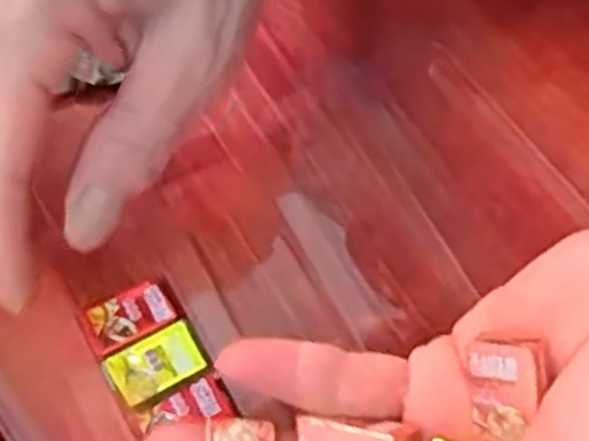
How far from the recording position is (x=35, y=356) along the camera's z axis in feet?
0.816

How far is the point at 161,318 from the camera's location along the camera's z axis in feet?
0.820

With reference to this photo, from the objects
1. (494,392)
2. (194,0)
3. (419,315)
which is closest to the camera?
(494,392)

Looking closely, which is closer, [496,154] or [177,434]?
[177,434]

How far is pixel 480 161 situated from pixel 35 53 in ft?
0.493

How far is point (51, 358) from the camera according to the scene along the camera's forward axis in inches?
9.83

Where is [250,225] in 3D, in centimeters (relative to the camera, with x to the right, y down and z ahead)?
(-1.4, 0.2, 27.4)

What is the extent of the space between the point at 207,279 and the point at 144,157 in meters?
0.064

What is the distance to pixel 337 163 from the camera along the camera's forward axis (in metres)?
0.283

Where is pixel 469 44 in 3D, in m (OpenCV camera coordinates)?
(0.060, -0.060, 0.303)

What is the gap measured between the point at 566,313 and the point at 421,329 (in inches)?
2.93

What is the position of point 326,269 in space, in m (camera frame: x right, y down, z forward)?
(0.010, 0.015, 0.269)

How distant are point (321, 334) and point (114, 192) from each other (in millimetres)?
81

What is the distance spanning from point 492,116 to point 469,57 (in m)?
0.024

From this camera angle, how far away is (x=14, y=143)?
19.2 centimetres

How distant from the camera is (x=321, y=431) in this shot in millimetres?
194

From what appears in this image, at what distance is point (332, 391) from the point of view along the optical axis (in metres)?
0.198

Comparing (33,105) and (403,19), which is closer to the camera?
(33,105)

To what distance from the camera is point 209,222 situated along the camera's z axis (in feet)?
0.897

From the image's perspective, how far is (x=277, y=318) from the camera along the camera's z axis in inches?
10.43

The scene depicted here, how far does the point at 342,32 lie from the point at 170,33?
0.347 feet

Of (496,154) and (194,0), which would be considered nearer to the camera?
(194,0)

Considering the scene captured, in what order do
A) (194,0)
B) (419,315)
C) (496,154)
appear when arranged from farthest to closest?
(496,154) → (419,315) → (194,0)
